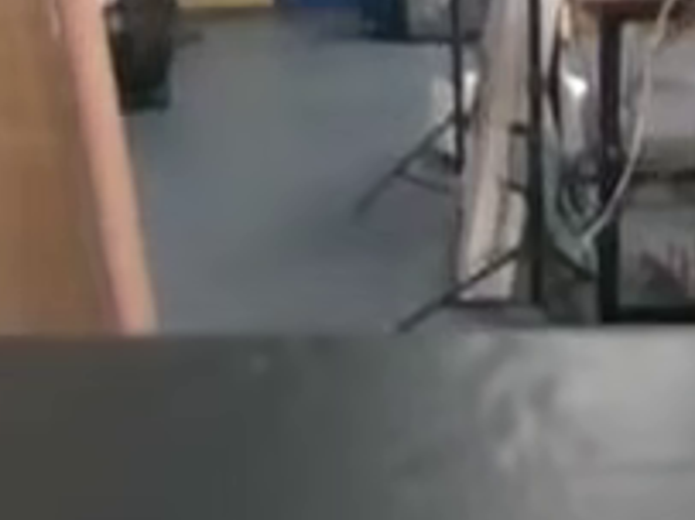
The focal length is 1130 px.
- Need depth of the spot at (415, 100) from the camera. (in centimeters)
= 482.6
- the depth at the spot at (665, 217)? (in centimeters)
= 322.7
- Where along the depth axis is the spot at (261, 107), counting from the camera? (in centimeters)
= 491.6
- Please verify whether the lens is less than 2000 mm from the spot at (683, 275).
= no
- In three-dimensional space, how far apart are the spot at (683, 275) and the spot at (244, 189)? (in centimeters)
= 162.9
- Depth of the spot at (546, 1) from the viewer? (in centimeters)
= 225.8
